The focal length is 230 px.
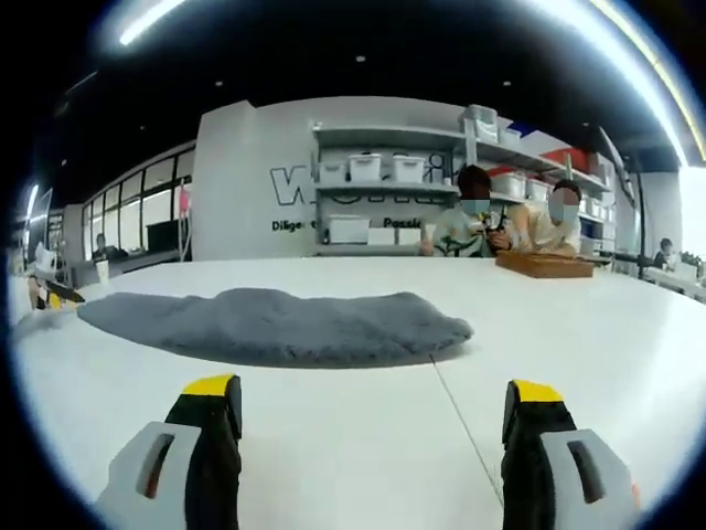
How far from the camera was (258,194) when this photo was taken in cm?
246.7

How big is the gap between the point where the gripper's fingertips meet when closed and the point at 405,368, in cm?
7.1

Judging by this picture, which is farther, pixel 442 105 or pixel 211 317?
pixel 442 105

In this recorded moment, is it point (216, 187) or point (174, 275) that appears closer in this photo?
point (174, 275)

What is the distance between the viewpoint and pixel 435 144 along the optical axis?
217.4cm

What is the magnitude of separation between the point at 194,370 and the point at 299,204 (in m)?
2.623

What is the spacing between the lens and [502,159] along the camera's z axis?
228.9cm

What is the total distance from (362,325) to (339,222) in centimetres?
204.7

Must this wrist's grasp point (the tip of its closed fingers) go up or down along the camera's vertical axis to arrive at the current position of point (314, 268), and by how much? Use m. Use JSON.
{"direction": "up", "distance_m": 0.079}

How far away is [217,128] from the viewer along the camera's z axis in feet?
6.946

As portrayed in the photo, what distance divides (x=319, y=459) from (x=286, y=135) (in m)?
3.043

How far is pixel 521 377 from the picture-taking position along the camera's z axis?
0.154 metres

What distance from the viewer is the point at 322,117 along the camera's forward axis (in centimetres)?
232.8

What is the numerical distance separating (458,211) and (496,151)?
153.8cm

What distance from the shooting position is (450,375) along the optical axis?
0.173 meters

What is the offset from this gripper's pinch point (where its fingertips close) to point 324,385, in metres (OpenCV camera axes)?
(-0.043, 0.029, 0.038)

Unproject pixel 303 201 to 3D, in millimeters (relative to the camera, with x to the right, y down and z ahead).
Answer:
(-715, -865, 2534)

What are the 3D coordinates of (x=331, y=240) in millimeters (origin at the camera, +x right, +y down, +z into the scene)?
(-334, -353, 2233)

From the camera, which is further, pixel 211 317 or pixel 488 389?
pixel 211 317

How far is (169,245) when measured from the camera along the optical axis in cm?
289.3

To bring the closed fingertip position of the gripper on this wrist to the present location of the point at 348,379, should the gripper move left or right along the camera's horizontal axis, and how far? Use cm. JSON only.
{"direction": "left", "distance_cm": 2.6}

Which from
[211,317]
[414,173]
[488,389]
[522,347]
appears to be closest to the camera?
[488,389]

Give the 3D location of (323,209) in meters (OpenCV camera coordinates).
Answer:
(-0.477, -0.761, 2.540)

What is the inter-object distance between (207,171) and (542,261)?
10.825 feet

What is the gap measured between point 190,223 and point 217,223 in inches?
15.61

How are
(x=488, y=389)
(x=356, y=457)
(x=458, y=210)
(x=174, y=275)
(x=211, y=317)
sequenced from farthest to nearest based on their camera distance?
1. (x=458, y=210)
2. (x=174, y=275)
3. (x=211, y=317)
4. (x=488, y=389)
5. (x=356, y=457)

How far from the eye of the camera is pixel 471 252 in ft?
3.829
